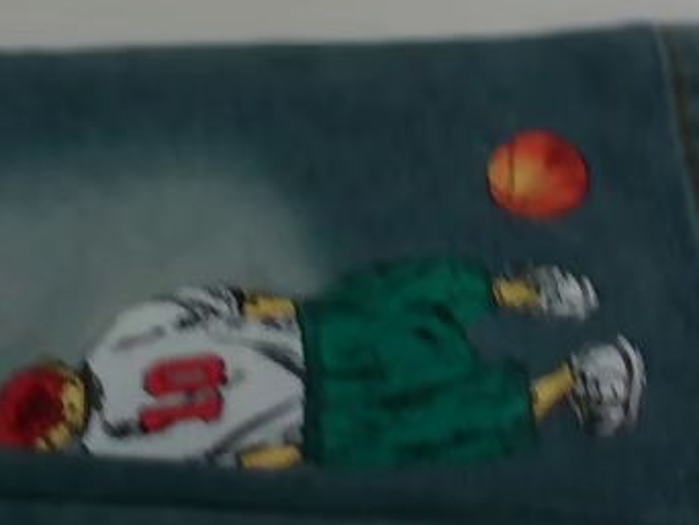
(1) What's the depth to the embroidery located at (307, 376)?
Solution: The depth is 316 mm.
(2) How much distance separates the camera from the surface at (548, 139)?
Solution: 338 mm, roughly.
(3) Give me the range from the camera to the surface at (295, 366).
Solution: It's about 318 mm away.
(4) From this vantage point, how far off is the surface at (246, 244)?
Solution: Looks like 339 mm.
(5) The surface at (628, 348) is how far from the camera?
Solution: Approximately 306 mm.
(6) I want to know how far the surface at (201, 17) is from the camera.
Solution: Roughly 387 mm from the viewpoint.
